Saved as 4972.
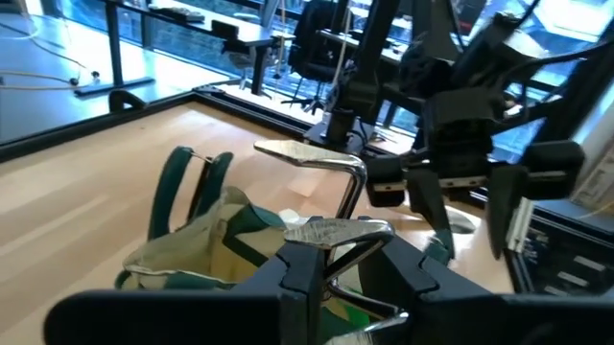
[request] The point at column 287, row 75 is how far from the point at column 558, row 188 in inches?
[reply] 116.5 inches.
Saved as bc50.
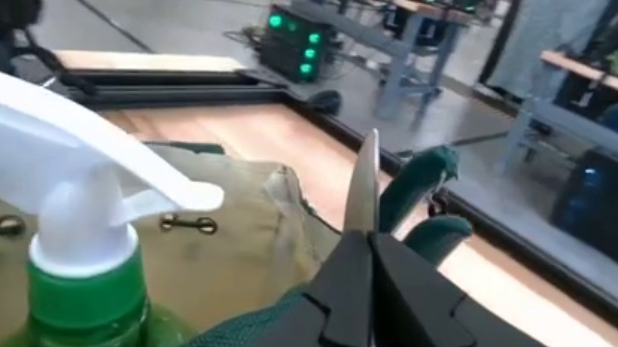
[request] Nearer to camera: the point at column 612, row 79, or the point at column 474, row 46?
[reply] The point at column 612, row 79.
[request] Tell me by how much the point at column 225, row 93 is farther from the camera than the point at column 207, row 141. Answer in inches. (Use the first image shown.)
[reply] 7.9 inches.
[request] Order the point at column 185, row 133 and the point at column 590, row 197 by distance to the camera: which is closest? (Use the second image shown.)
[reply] The point at column 185, row 133.
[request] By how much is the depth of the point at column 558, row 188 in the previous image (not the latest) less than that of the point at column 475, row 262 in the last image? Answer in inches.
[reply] 7.0 inches.
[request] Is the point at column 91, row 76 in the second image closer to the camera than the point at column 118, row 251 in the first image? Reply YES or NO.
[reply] NO.
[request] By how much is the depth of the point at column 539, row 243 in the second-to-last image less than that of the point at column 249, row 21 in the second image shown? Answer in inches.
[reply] 159.7 inches.
